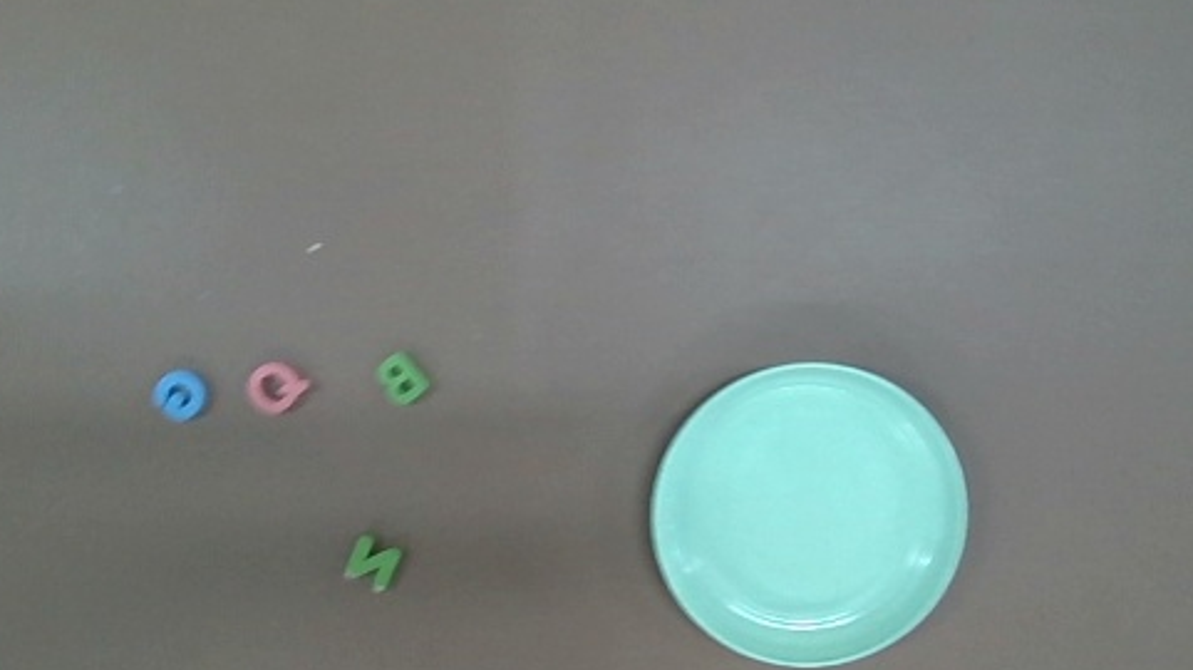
Give your best guess for how wide the green plate seen at (812, 492) is.
[A] 199 millimeters
[B] 113 millimeters
Answer: A
Estimate the camera's range to the green plate seen at (812, 492).
[A] 80 millimeters
[B] 626 millimeters
[C] 159 millimeters
[D] 316 millimeters
Answer: B
